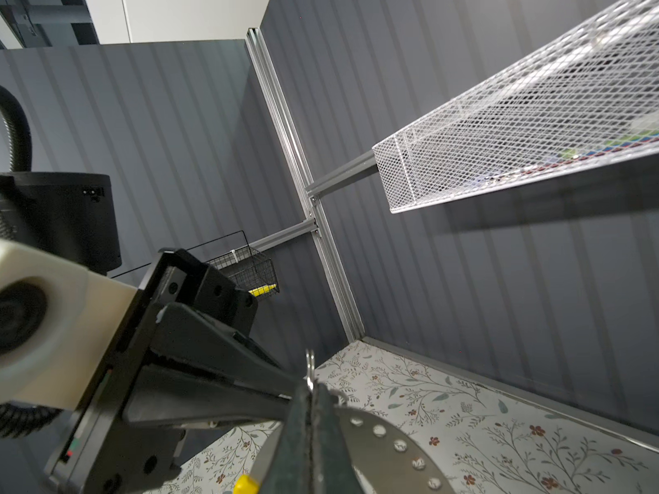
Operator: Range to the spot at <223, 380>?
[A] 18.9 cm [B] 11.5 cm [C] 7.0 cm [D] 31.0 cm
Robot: [B] 11.5 cm
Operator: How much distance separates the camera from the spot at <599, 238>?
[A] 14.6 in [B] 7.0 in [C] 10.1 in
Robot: [A] 14.6 in
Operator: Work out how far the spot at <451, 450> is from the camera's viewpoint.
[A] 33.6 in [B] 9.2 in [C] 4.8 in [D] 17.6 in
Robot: [D] 17.6 in
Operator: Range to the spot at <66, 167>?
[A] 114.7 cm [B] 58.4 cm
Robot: [B] 58.4 cm
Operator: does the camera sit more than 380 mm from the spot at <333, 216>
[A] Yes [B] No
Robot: [A] Yes
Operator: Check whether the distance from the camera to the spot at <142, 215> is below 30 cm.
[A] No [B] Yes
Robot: [A] No
